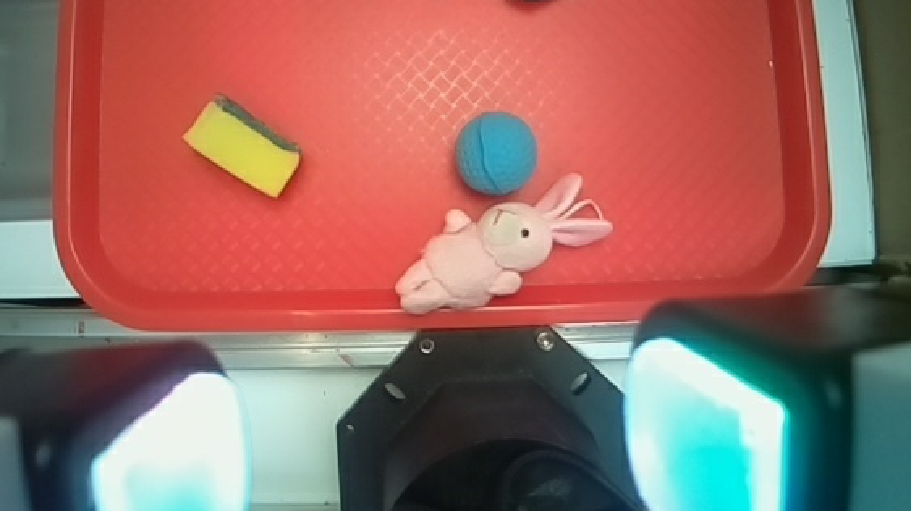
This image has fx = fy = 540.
**What size is the green sponge seen at (241, 147) along its longest edge, in cm?**
About 5.5cm.

**the green sponge seen at (241, 147) broader than 6cm
(Y/N)**
N.

**For this image, determine the depth of the green sponge seen at (241, 147). (Unit: cm)**
About 25.6cm.

